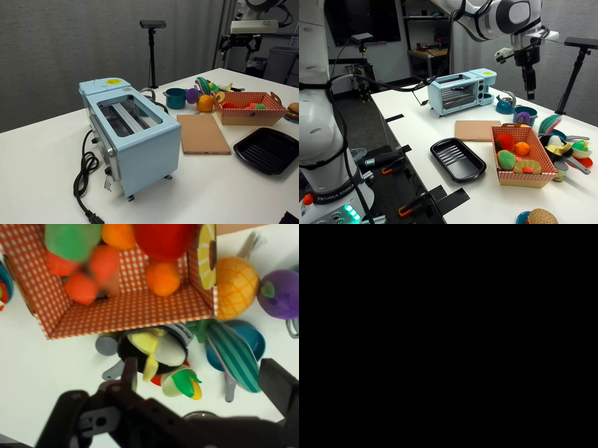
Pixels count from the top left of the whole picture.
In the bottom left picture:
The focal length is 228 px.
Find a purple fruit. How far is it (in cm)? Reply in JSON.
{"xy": [286, 293], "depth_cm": 30.9}
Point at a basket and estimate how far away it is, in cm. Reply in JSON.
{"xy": [136, 313], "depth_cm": 36.0}
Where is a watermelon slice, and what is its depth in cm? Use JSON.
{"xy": [232, 358], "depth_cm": 32.9}
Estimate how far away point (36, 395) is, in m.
0.568
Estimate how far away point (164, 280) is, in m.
0.350
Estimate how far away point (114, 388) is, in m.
0.115
